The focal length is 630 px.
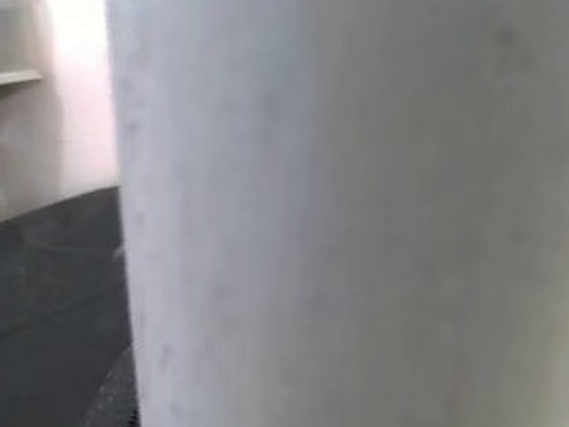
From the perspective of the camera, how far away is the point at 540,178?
4.7 cm

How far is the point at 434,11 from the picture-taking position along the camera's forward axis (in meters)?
0.043

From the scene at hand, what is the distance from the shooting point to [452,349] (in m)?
0.050

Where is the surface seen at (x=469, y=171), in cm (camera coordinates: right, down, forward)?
(1.3, -0.3, 4.6)

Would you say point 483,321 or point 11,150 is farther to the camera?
point 11,150

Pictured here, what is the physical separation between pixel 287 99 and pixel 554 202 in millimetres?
21

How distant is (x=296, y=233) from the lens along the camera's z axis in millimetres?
48

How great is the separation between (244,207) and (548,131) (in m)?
0.023

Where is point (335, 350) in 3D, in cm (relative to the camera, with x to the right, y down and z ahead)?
(0.4, 1.1, 5.1)

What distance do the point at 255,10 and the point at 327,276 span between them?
20mm

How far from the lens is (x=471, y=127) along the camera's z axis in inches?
1.79

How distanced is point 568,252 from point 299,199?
0.021 metres

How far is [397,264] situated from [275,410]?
0.056ft

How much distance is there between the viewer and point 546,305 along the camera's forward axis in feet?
0.166

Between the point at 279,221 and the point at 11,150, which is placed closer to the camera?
the point at 279,221

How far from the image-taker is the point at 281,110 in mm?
46

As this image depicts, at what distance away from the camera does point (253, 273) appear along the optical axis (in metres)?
0.050

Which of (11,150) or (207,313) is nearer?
(207,313)

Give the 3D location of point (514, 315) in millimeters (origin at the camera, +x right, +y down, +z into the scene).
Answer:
(18, 8, 50)

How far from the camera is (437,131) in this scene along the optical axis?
0.046m
